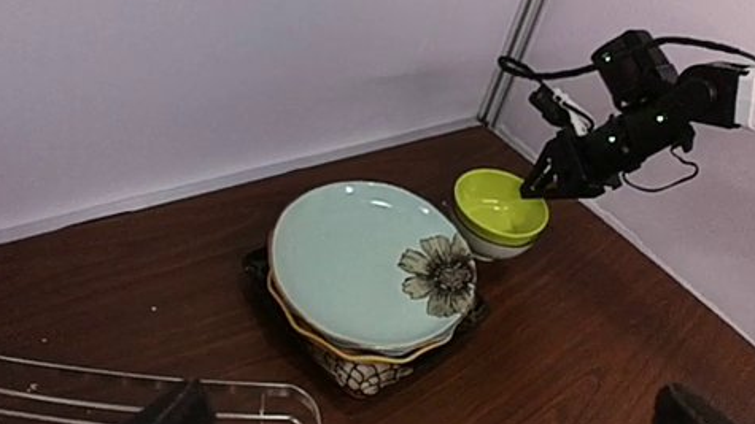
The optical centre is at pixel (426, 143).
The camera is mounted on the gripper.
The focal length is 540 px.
Could you estimate how far the dark flower is from the gripper's fingertips in each direction? Please give signed x, y, z in centimetres, where the axes are x right, y down, z forward.
(1.3, 7.3, 41.7)

